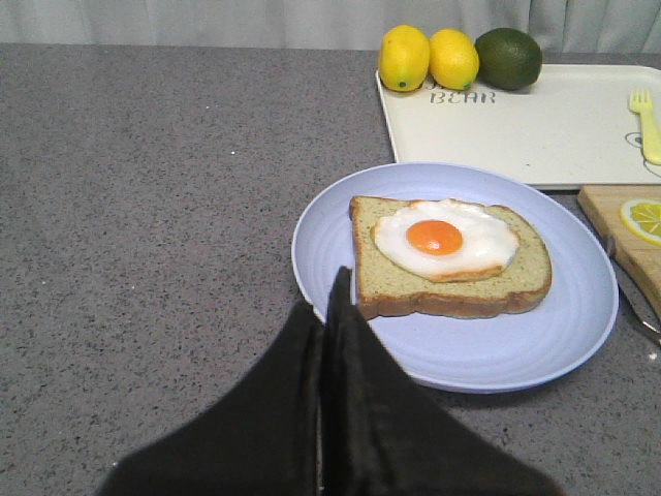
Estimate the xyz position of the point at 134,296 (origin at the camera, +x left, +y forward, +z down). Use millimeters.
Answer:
(141, 364, 51)

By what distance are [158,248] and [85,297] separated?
6.4 cm

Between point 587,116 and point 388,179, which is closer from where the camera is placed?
point 388,179

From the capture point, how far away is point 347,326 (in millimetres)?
105

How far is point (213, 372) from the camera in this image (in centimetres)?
31.8

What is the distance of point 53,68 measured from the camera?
25.75 inches

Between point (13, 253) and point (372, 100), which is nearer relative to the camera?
point (13, 253)

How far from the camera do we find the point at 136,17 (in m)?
0.691

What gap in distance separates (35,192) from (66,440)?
0.254 m

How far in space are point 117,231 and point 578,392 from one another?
1.171ft

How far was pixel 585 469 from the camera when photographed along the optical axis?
0.278 m

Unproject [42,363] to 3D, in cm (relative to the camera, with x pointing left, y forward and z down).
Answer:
(18.1, 32.0, 8.7)

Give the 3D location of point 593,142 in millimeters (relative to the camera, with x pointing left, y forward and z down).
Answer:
(-277, 540, -88)

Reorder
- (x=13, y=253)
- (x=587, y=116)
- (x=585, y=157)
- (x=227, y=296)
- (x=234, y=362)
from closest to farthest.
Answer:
(x=234, y=362) → (x=227, y=296) → (x=13, y=253) → (x=585, y=157) → (x=587, y=116)

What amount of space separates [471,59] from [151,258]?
1.401 ft

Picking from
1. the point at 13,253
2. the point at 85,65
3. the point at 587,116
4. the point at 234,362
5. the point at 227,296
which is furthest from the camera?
the point at 85,65

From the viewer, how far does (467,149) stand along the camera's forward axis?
0.524 metres

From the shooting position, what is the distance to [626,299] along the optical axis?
0.364m

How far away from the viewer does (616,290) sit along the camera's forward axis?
13.26 inches

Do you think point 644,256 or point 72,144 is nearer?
point 644,256

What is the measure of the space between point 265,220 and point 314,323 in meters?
0.325

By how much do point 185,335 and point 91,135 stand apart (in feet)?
0.968

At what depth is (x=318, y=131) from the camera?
0.549 meters
